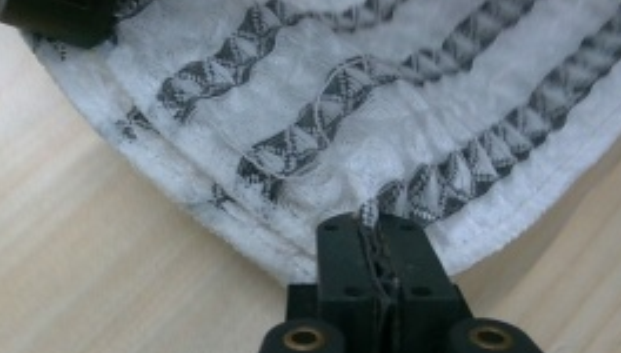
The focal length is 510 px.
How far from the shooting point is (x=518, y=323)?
0.121m

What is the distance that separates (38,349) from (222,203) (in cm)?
6.6

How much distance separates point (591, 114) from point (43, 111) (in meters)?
0.179

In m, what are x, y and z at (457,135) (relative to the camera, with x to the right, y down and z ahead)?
(0.042, -0.012, 0.147)

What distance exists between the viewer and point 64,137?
174 mm

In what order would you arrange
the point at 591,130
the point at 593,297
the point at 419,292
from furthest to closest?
1. the point at 591,130
2. the point at 593,297
3. the point at 419,292

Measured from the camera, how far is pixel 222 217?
0.402 ft

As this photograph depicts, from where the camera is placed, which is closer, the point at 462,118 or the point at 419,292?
the point at 419,292

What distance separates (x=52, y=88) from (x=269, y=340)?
15.7 cm

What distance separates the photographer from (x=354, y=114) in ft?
0.487

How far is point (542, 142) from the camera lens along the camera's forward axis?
143 mm

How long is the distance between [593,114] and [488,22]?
50 millimetres

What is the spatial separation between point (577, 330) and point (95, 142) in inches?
6.03

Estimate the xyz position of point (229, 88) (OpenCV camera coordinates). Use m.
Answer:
(-0.022, -0.024, 0.144)

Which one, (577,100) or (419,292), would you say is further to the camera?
(577,100)

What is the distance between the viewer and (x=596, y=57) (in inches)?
6.48

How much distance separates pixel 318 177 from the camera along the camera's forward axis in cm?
13.3

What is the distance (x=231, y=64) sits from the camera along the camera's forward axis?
0.149 meters

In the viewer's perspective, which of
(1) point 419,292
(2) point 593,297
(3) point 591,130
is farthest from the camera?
(3) point 591,130

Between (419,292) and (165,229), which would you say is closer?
(419,292)

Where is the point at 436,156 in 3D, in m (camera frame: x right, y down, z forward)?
(0.034, -0.005, 0.138)

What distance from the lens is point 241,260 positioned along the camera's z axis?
0.137 metres

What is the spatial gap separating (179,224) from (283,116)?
0.044 meters
